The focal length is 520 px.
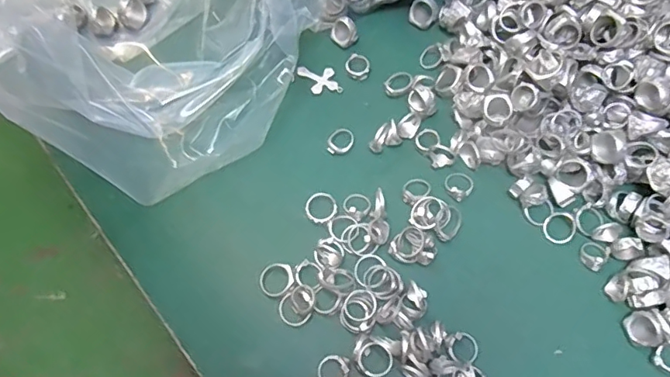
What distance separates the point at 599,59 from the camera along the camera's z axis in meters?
0.410

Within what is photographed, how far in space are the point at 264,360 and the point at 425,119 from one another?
9.14 inches

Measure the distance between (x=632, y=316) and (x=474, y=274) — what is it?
109 millimetres

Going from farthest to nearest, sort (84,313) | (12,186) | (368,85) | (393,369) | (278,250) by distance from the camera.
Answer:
(12,186) > (84,313) > (368,85) > (278,250) > (393,369)

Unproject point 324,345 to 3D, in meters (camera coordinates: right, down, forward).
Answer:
(-0.008, 0.113, 0.373)

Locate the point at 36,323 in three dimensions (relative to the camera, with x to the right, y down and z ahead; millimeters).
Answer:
(-640, 289, 1116)

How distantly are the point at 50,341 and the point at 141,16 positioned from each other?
0.910 metres

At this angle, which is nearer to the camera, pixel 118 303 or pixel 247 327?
pixel 247 327

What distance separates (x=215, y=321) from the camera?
389mm

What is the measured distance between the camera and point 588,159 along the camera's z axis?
40.5 cm

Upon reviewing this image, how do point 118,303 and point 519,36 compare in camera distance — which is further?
point 118,303

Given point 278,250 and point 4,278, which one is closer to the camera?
point 278,250

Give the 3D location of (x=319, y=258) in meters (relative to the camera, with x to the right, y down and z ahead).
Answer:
(-0.012, 0.053, 0.393)

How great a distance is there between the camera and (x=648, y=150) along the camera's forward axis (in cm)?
40.8

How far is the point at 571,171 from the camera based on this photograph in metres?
0.412

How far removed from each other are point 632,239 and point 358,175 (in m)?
0.208

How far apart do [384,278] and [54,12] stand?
29.9 cm

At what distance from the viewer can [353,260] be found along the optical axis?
0.394 metres

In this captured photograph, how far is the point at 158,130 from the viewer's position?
431mm

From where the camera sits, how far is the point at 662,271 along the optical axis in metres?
0.364

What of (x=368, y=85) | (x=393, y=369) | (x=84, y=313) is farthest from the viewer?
(x=84, y=313)

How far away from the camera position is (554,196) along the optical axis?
401 millimetres

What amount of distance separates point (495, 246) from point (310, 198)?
0.486 ft
